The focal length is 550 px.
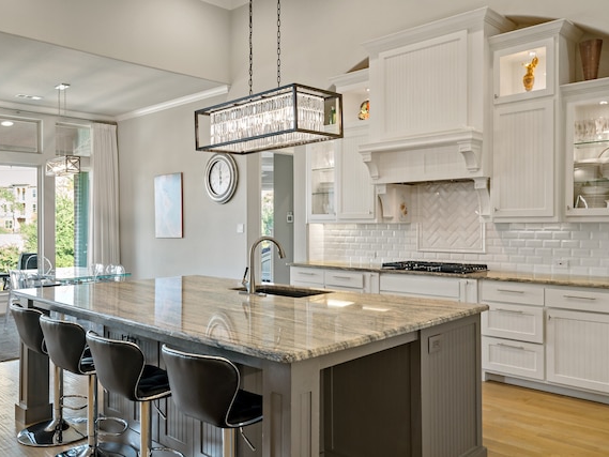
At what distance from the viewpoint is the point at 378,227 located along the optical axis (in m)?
5.95

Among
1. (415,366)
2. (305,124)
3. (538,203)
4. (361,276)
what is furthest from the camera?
(361,276)

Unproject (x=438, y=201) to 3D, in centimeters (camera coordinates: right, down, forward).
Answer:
(131, -26, 542)

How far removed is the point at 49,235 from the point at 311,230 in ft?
15.1

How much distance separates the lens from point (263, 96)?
3262 mm

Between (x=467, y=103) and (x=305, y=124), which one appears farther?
(x=467, y=103)

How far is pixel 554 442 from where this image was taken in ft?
11.1

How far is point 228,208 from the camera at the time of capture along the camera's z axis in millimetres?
7256

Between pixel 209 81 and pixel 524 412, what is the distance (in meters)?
5.17

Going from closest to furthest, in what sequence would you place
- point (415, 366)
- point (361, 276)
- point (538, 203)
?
point (415, 366) → point (538, 203) → point (361, 276)

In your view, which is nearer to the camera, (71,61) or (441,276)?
(441,276)

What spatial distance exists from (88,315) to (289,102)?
1612mm

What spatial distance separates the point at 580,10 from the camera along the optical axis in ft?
14.2

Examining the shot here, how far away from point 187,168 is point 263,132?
479 centimetres

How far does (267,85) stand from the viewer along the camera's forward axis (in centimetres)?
665

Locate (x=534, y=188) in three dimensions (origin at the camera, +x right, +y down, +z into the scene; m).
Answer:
(1.84, -0.32, 4.44)

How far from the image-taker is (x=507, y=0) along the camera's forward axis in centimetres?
471

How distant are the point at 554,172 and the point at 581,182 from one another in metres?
0.20

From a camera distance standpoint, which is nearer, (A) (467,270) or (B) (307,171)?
(A) (467,270)

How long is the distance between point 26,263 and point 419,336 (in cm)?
724

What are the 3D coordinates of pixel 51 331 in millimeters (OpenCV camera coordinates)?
(-1324, 538, 2865)

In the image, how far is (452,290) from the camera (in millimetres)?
4633

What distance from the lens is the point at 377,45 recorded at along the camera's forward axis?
5138 mm
